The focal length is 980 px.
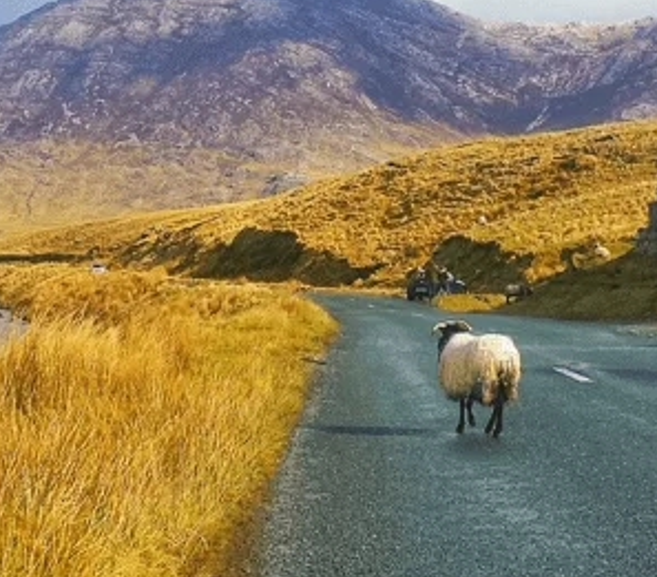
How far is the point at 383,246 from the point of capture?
213 feet

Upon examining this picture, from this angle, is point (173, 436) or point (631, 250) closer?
point (173, 436)

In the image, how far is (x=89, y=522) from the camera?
17.9 feet

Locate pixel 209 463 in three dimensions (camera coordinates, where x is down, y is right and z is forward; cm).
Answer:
(136, -94, 774)

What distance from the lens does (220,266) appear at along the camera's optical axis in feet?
247

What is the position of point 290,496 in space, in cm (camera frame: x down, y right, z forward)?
(161, -30, 778)

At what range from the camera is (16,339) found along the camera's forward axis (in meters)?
10.7

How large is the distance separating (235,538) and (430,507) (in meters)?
1.56

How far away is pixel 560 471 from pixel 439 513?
180cm

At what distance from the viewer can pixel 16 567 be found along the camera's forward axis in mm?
4612

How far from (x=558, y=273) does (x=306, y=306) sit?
16.8 m

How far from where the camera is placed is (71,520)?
5.15m

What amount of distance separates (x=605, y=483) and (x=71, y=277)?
50.4m

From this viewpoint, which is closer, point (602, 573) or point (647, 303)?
point (602, 573)

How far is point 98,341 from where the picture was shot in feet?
38.4

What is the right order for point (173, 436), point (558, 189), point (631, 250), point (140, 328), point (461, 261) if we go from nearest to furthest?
1. point (173, 436)
2. point (140, 328)
3. point (631, 250)
4. point (461, 261)
5. point (558, 189)

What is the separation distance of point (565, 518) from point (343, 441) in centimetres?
355

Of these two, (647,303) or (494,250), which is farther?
(494,250)

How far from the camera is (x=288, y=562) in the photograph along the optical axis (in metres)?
6.04

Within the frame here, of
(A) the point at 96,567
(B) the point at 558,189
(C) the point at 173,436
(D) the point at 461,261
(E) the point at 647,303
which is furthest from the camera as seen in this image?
(B) the point at 558,189

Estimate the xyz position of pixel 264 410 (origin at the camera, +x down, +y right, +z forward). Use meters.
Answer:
(1.42, -0.76, 11.61)

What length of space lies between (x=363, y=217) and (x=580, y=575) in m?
72.3

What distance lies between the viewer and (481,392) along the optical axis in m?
10.3
